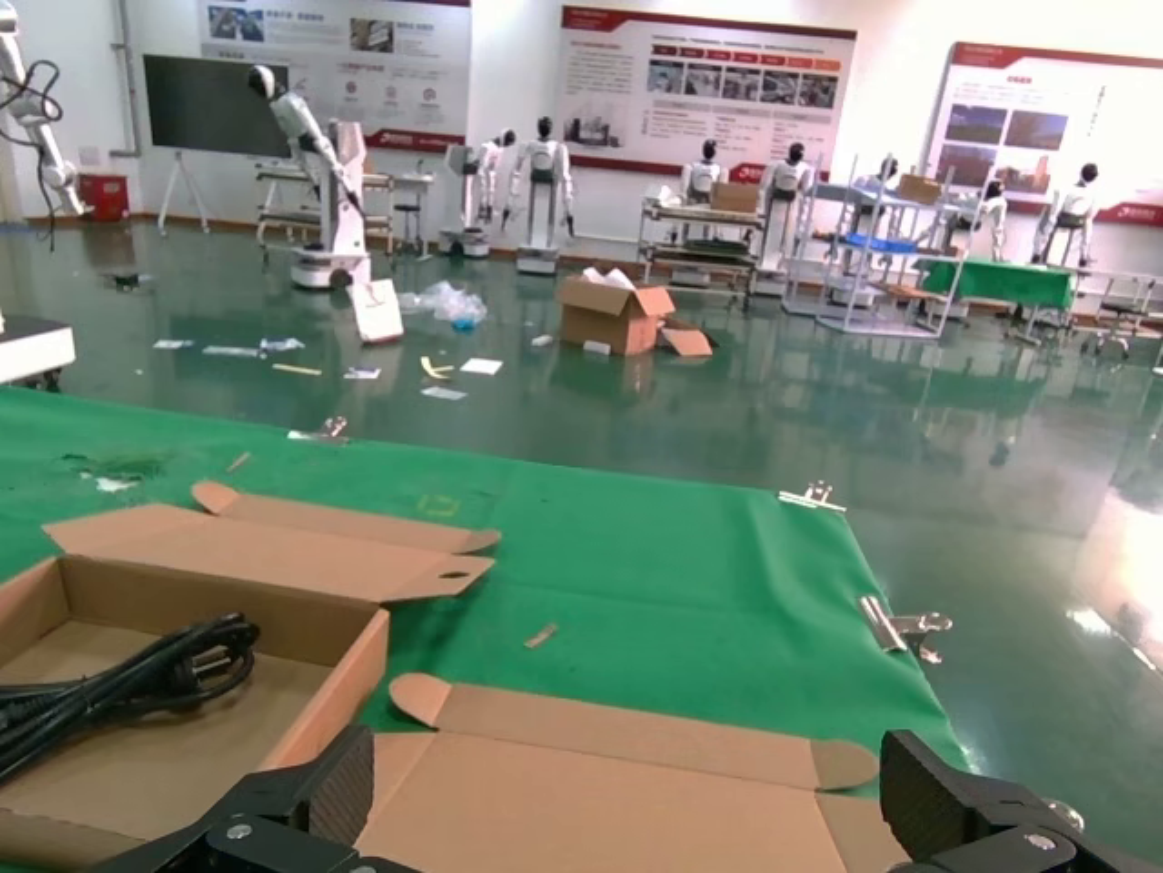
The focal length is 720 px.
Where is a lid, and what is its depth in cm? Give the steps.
Pixel: (171, 537)
Edges: (67, 522), (467, 586)
Apparent span = √((467 - 67)² + (586 - 522)²) = 405 px
Physical span ≈ 32.0 cm
Depth = focal length × physical span / apparent span = 720 × 32.0 / 405 = 56.9 cm
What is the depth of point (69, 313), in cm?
419.7
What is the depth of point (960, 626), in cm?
204.9
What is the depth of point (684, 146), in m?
7.008
